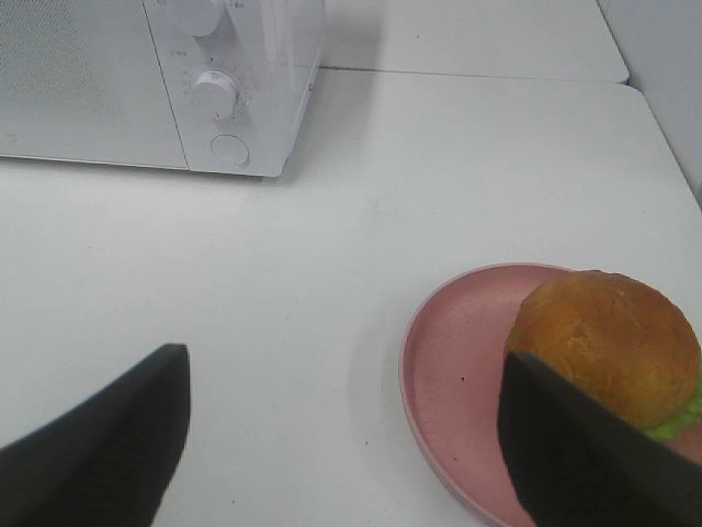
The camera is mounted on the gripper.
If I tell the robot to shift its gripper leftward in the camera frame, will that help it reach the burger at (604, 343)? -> no
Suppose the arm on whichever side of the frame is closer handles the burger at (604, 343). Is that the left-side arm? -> no
